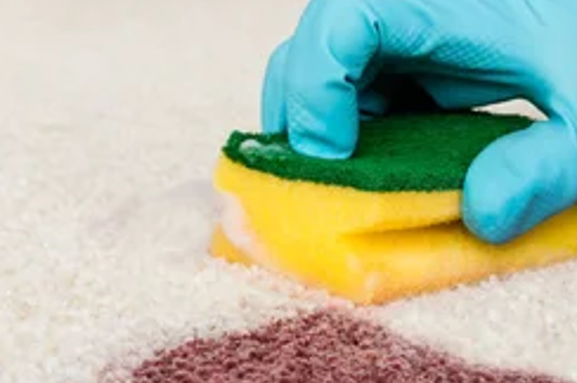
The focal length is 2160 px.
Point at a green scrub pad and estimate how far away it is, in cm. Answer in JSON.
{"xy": [384, 152], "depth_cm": 57.9}
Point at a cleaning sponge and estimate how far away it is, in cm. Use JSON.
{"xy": [377, 211], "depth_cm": 55.5}
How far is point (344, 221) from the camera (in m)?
0.555
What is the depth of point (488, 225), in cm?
57.1
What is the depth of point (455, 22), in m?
0.594
